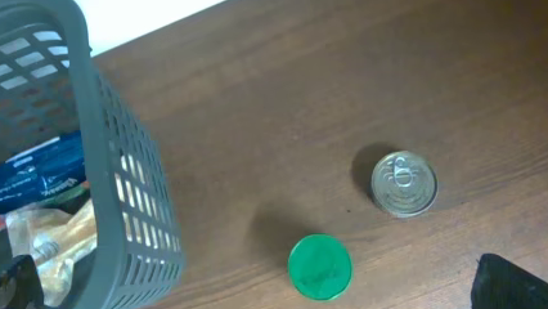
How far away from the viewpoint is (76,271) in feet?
1.75

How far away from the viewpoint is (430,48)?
581 mm

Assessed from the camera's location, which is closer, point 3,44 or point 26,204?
point 3,44

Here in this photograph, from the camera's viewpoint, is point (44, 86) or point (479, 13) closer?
point (44, 86)

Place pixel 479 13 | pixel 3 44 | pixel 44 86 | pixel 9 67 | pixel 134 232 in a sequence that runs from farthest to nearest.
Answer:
pixel 479 13 → pixel 44 86 → pixel 9 67 → pixel 3 44 → pixel 134 232

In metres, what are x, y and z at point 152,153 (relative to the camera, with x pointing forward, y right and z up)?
(0.538, -0.158, 0.001)

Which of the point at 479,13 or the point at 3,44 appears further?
the point at 479,13

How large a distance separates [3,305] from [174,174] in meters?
0.51

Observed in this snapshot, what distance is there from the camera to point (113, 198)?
27.8 cm

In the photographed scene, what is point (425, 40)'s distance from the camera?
23.05 inches

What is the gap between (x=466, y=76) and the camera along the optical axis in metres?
0.56

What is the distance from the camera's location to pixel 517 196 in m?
0.51

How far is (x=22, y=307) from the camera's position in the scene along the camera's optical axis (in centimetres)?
8.5

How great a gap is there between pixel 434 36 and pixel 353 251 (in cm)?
31.9

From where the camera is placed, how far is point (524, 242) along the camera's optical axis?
1.625 feet

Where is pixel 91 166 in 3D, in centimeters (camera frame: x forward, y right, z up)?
(28.5, -12.6, -0.8)

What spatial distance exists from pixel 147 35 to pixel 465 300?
2.135ft

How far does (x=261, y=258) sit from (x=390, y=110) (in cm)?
25.7

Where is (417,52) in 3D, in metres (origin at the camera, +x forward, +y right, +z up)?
(0.582, 0.201, 0.144)

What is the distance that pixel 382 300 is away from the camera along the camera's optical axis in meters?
0.50

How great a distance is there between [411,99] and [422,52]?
75mm

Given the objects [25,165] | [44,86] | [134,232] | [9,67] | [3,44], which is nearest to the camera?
[134,232]

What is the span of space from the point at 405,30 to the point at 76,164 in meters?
0.48
